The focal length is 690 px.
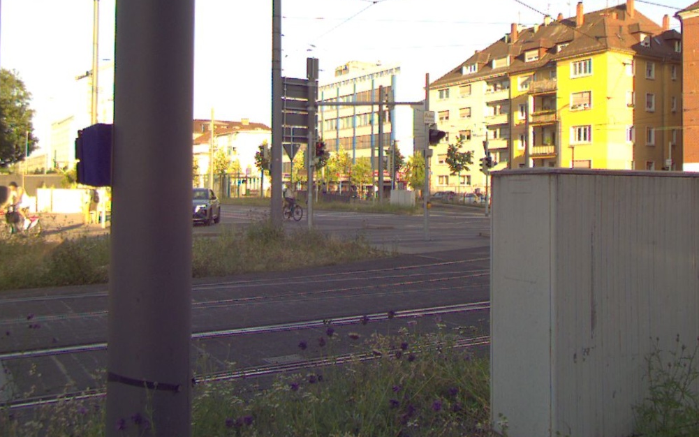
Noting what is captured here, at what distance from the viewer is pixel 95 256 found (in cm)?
1217

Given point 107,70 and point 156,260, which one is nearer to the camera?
point 107,70

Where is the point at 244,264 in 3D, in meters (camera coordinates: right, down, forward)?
(-1.83, 0.75, 11.87)

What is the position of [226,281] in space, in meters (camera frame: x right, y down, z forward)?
(-1.83, 0.88, 10.16)

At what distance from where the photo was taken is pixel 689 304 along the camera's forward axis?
28.5 feet

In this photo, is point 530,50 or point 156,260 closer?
point 156,260

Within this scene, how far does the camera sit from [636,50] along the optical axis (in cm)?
6932

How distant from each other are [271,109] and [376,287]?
61.1 feet

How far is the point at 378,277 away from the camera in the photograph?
1082 cm

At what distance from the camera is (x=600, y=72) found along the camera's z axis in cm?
6700

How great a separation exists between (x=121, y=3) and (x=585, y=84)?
235 feet

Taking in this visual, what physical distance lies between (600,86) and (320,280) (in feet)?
208

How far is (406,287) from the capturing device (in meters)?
9.69

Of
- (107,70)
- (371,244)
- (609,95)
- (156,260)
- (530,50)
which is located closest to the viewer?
(107,70)

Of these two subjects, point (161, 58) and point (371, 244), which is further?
point (371, 244)

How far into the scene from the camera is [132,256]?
12.7 metres

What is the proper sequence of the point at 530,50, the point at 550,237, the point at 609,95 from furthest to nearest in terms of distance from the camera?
the point at 530,50, the point at 609,95, the point at 550,237

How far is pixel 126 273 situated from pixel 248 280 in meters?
1.99

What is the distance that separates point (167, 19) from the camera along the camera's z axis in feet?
6.99

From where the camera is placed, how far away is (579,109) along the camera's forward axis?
227 ft

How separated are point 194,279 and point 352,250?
455cm

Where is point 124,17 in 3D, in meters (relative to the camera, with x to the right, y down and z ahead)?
(-0.71, -0.60, 2.09)

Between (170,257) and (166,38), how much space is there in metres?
10.0
